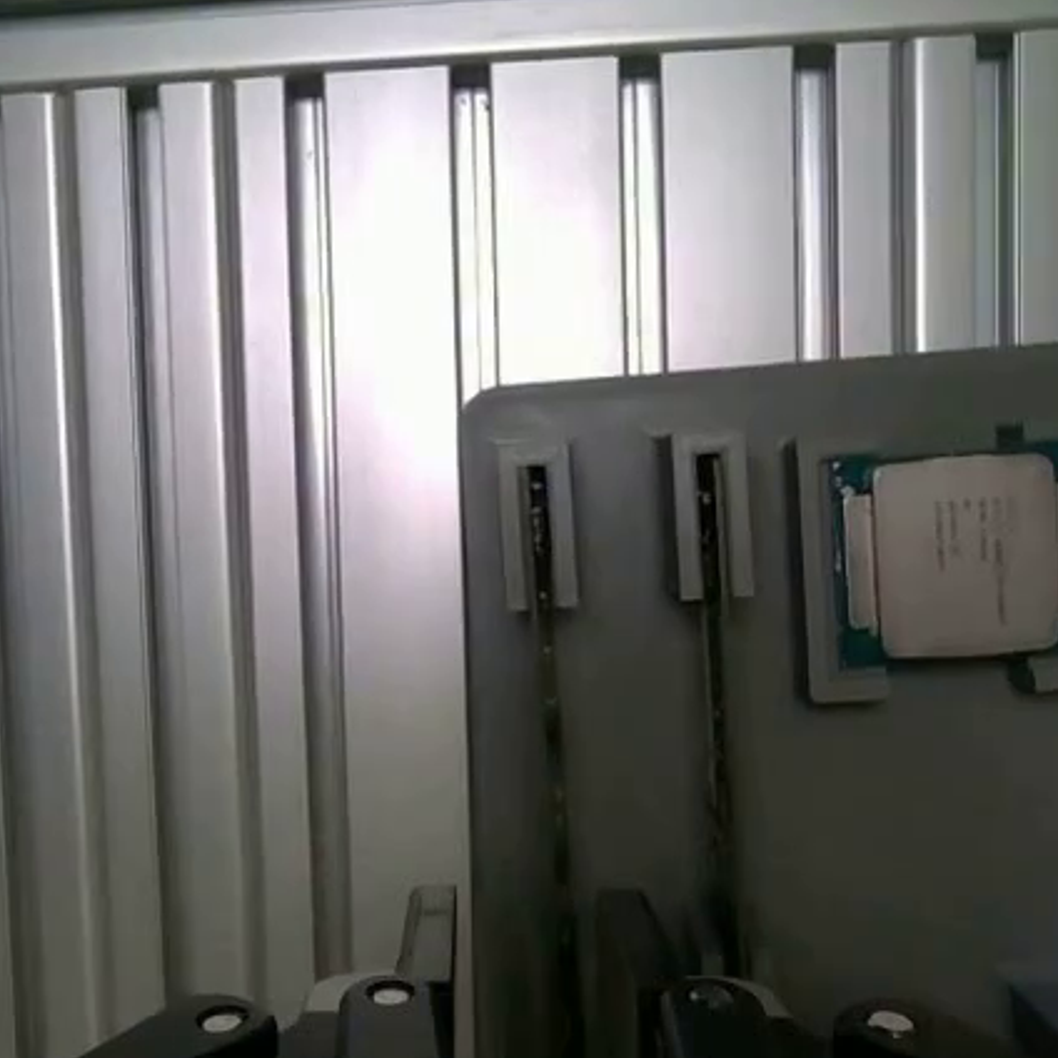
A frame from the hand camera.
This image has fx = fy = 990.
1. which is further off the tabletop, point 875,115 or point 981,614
Point 981,614
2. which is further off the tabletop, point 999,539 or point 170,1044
Point 170,1044
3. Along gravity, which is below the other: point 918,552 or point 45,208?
Point 45,208
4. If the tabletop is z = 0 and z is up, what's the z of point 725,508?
1.1 inches
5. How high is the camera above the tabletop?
9.3 inches
